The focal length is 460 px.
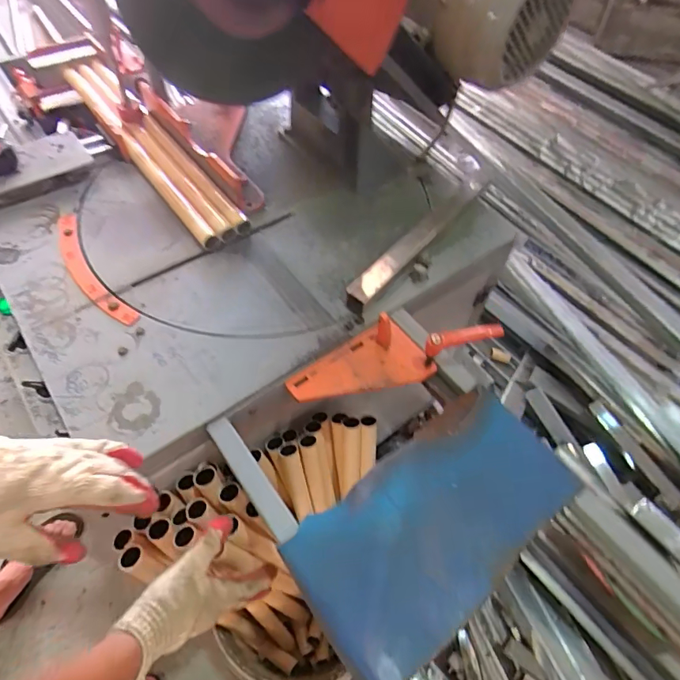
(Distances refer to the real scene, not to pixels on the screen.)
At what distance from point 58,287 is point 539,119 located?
176.8cm

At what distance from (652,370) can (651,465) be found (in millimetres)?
246

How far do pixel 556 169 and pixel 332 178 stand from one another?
1.188 meters

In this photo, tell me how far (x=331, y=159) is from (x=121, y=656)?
2.404 ft

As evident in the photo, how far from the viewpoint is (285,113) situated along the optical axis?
90.6 centimetres

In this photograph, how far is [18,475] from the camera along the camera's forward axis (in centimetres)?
34.5

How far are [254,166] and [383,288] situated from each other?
1.145 feet

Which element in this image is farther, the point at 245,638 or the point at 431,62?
the point at 245,638

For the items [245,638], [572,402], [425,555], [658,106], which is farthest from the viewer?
[658,106]

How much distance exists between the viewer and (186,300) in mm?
635

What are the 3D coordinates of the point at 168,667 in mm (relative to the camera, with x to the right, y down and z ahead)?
(-355, 676, 943)

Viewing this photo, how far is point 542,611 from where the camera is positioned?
869 millimetres

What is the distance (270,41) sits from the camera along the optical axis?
1.995 ft

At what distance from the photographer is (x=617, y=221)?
4.814ft

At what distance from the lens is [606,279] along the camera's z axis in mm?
1396

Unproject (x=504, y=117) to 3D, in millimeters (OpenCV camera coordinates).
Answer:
(621, -843, 1731)

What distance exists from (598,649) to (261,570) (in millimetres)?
672

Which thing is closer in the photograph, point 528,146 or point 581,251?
point 581,251

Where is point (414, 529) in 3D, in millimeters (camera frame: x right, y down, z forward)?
(78, 197, 476)

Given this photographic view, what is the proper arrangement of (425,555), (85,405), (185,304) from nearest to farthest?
(425,555)
(85,405)
(185,304)

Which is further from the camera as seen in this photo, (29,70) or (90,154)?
(29,70)

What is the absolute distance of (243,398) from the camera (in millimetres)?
554

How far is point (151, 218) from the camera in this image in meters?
0.721
